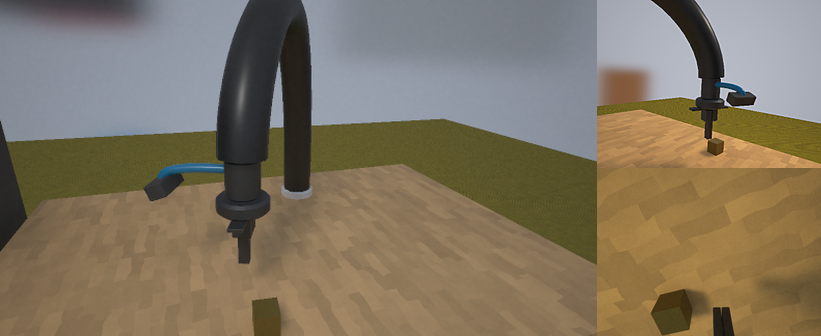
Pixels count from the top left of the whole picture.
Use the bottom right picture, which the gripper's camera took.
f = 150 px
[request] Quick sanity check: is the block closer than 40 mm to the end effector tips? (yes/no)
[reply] No.
